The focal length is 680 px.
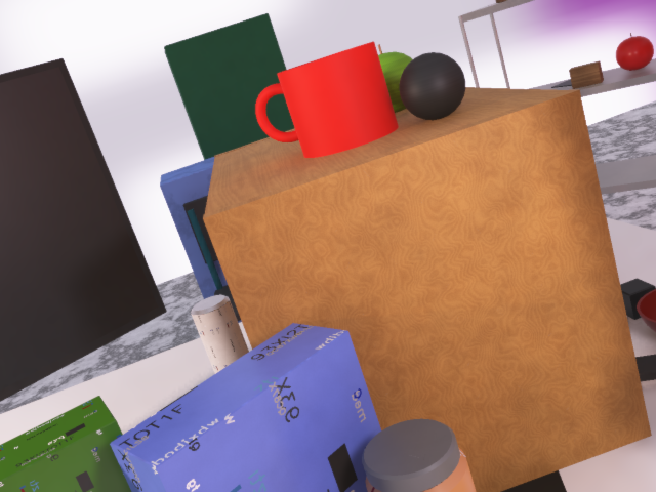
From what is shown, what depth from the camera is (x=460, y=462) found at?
44.3 centimetres

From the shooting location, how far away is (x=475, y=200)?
520 mm

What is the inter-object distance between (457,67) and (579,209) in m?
0.15

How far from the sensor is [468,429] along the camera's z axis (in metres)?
0.57

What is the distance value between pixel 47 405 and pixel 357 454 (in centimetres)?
79.0

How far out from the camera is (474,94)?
26.50 inches

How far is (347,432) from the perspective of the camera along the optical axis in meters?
0.48

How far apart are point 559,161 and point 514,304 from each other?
0.386 feet

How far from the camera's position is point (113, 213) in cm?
84.5

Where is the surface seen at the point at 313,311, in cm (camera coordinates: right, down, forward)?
(-1.1, 5.0, 52.3)

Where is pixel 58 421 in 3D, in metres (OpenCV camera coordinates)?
(-0.187, 0.122, 0.470)

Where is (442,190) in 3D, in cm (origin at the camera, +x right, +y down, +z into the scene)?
(8.6, -4.2, 51.5)

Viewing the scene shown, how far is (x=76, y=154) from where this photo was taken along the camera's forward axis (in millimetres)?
814

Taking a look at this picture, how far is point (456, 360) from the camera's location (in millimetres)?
550

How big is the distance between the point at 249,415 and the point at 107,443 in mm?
100

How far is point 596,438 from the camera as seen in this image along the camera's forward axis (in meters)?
0.59

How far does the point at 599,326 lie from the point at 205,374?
2.058 ft

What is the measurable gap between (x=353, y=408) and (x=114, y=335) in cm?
46.7
